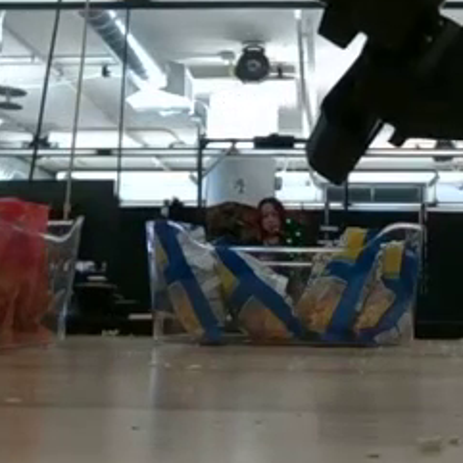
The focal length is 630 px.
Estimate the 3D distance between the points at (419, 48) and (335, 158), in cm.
5.1
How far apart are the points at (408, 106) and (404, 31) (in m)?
0.030
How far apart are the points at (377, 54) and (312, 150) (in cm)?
5.0
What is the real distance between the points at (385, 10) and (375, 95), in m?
0.027
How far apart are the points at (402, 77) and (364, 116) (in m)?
0.049
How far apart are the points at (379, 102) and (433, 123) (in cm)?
2.3
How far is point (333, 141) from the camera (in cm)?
22.7
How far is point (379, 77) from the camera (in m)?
0.206
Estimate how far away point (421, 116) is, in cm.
19.9
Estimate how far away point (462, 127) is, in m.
0.201
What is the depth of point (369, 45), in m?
0.218
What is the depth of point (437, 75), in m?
0.198
